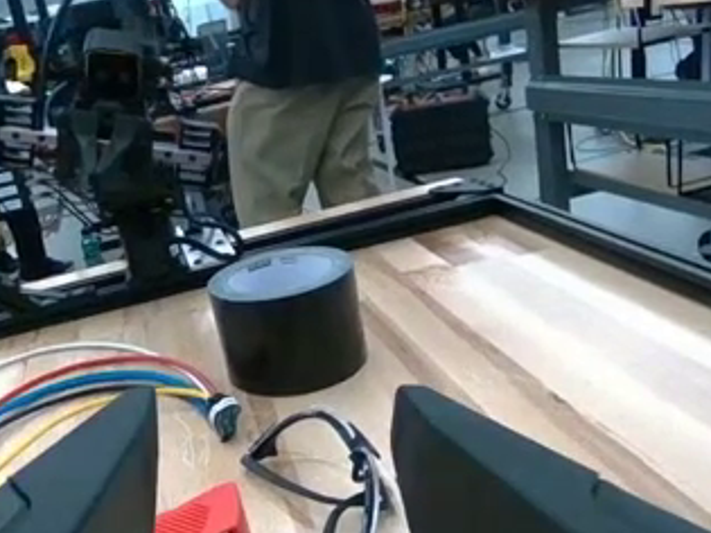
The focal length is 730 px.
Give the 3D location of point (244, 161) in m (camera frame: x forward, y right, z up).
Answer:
(1.641, -0.252, 0.237)

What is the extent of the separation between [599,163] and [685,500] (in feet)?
6.53

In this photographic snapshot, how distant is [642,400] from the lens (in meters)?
0.45

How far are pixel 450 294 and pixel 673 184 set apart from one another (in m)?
1.48

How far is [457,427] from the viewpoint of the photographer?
0.09 metres

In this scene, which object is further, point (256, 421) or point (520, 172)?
point (520, 172)

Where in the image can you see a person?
(301,32)

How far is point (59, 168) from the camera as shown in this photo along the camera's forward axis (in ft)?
1.81

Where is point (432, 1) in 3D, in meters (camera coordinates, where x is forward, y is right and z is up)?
(5.163, 0.484, 1.779)

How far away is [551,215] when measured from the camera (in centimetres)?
74.4

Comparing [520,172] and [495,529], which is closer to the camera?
[495,529]

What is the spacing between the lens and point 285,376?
50.0 centimetres

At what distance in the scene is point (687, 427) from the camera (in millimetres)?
415

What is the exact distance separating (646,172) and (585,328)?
1649 mm

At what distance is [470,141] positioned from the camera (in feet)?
14.13

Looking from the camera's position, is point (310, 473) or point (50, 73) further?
point (50, 73)

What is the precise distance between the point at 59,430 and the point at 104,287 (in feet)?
0.91

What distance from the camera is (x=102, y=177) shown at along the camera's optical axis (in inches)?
20.73
